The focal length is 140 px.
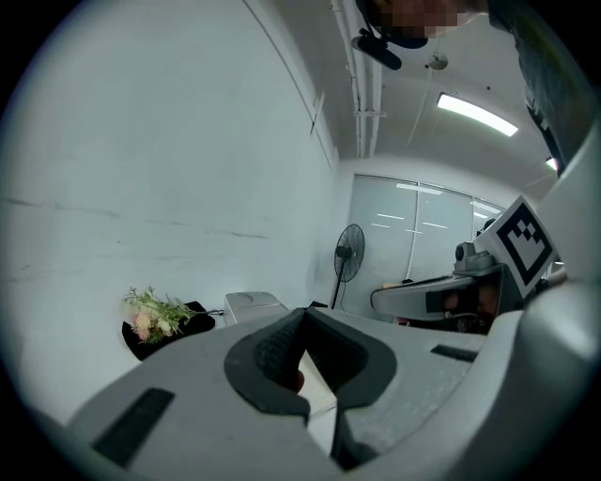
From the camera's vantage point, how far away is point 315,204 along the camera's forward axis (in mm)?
1552

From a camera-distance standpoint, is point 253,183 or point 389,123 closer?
point 253,183

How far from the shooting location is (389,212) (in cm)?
202.5

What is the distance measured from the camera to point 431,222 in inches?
70.15

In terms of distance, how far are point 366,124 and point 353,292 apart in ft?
8.25

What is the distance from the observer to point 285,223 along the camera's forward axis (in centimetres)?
101.5

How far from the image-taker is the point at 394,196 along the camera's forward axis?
1995mm

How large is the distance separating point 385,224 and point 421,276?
40.39 inches

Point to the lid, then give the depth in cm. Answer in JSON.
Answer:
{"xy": [252, 305], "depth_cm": 46.0}

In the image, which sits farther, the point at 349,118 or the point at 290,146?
the point at 349,118

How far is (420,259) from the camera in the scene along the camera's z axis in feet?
6.00

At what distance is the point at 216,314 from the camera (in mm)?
461

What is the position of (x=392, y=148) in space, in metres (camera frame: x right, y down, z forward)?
(1.594, -1.612, 2.005)

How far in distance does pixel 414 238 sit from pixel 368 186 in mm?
1110

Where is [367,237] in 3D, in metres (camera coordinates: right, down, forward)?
(1.042, -0.044, 2.126)

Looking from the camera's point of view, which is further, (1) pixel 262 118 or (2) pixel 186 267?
(1) pixel 262 118

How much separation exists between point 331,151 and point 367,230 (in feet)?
4.28

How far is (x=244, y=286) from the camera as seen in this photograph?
0.71m
